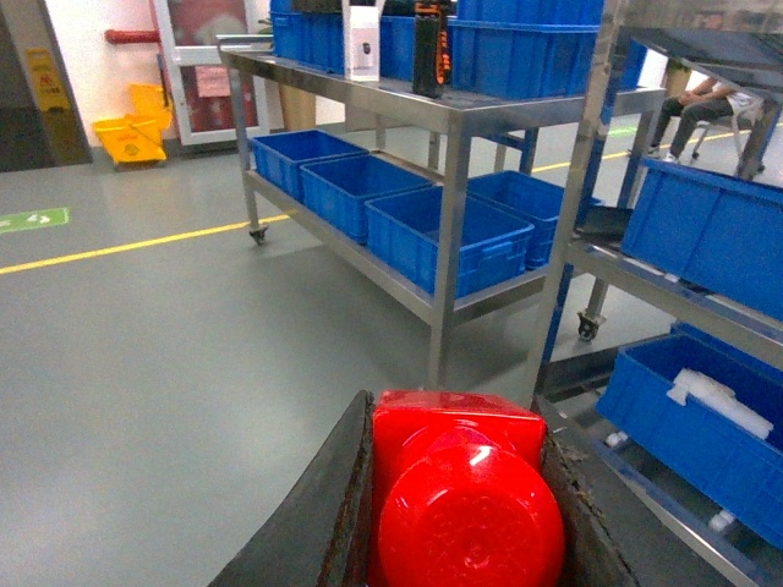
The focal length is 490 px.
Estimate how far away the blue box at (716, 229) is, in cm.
78.6
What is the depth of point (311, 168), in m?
1.92
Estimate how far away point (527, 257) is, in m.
1.50
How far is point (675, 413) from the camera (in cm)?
100.1
